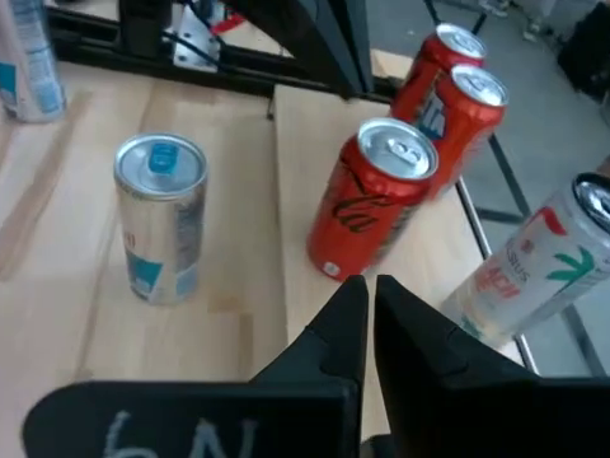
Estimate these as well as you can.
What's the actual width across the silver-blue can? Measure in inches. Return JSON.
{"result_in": 1.9}
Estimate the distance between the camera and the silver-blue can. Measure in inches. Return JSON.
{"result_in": 9.5}
